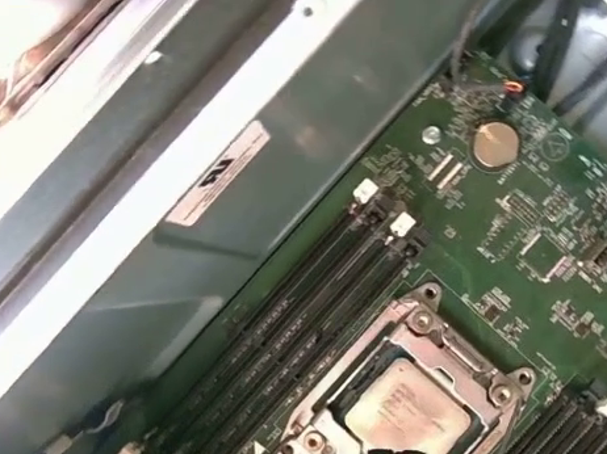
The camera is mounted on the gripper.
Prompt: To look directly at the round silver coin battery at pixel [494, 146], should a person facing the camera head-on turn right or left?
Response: left

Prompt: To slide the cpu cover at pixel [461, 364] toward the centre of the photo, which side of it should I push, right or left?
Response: right

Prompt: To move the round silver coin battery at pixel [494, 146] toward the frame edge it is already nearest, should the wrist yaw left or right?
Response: left

